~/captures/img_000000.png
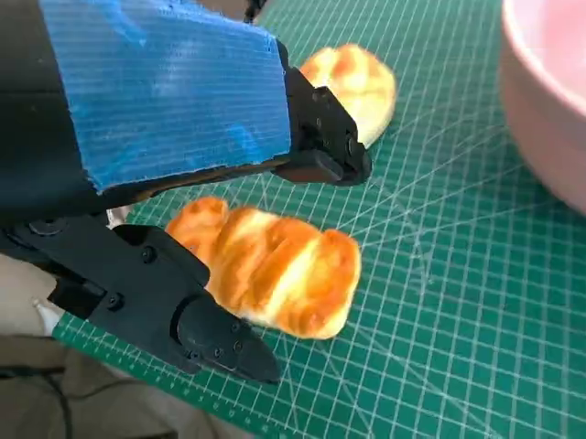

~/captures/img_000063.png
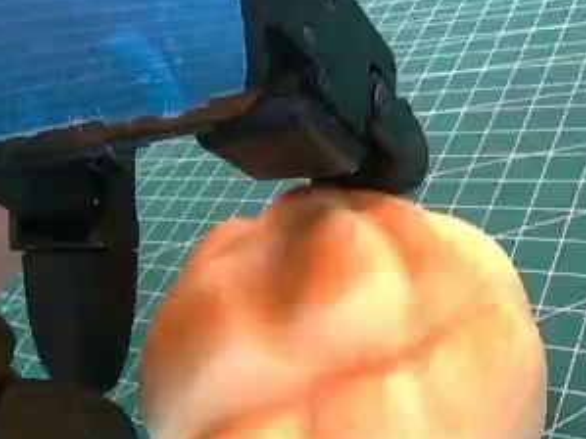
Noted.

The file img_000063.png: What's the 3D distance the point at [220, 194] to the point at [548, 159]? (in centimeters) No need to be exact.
around 10 cm
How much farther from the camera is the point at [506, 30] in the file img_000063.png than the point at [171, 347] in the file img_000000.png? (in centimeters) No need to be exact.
17 cm
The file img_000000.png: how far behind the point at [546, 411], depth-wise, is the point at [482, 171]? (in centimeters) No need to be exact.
around 7 cm
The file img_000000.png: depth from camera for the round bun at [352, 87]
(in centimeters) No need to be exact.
around 23 cm
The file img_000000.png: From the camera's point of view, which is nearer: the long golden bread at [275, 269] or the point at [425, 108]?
the long golden bread at [275, 269]
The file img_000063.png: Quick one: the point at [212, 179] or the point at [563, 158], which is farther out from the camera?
the point at [212, 179]
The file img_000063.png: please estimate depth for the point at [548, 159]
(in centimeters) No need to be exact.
around 20 cm
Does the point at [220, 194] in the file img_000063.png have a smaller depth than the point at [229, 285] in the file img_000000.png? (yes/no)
no
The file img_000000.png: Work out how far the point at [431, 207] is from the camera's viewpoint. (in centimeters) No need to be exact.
around 22 cm
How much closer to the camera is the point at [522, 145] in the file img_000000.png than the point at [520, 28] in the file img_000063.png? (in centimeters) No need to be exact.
7 cm
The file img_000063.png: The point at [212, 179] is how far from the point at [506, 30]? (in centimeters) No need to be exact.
around 11 cm
